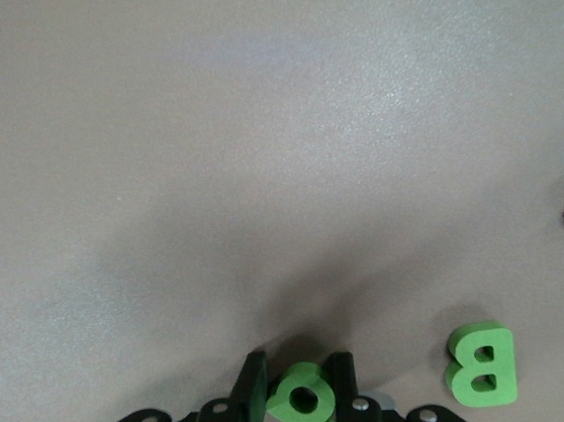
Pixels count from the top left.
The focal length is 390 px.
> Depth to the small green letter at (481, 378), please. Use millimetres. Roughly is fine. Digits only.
154
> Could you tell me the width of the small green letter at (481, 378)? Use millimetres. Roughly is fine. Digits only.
24
